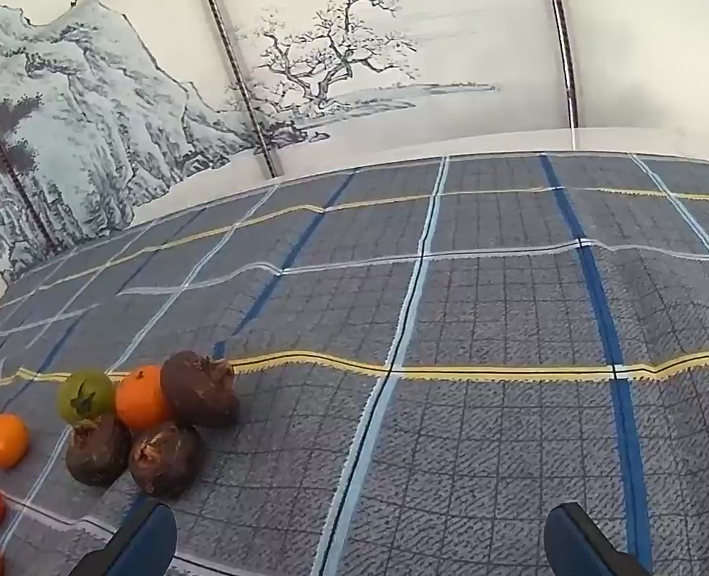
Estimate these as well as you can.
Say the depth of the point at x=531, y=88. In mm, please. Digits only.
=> 585
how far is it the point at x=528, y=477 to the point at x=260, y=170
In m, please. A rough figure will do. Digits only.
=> 0.68
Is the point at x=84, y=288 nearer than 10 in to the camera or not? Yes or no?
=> No
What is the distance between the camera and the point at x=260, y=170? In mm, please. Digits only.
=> 717
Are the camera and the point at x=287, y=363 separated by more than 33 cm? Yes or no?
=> No
